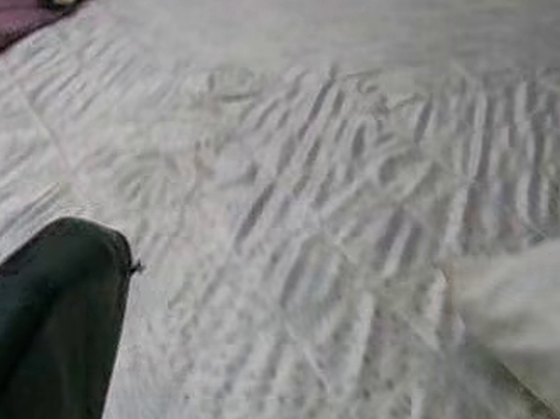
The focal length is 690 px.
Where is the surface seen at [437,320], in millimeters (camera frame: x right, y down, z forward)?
(127, 89, 552)

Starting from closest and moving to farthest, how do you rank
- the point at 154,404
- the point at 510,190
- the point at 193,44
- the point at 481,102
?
the point at 154,404, the point at 510,190, the point at 481,102, the point at 193,44

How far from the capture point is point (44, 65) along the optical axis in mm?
920

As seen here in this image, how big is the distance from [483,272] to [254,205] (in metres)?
0.26

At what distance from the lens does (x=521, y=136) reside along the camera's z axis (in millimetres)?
792

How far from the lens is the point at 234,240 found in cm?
63.2

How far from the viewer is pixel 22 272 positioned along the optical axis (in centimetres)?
7.7

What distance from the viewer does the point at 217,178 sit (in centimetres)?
71.5

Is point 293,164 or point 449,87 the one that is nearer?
point 293,164

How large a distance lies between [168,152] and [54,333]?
27.21 inches

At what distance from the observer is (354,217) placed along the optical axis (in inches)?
26.11

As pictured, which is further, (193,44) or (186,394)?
(193,44)

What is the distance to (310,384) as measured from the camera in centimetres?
50.1

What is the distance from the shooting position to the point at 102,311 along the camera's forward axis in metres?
0.09

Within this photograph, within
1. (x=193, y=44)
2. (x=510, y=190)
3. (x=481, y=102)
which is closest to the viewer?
(x=510, y=190)

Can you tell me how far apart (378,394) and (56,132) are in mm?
489

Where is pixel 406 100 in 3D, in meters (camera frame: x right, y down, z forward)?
(0.159, -0.136, 0.856)

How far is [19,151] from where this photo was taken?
755 mm

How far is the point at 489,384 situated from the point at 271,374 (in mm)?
160

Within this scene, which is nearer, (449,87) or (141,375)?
(141,375)

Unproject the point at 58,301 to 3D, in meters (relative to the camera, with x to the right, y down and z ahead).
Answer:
(-0.024, 0.010, 0.075)

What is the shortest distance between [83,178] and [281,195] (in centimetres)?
20.4

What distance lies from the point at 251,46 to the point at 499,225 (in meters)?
0.48
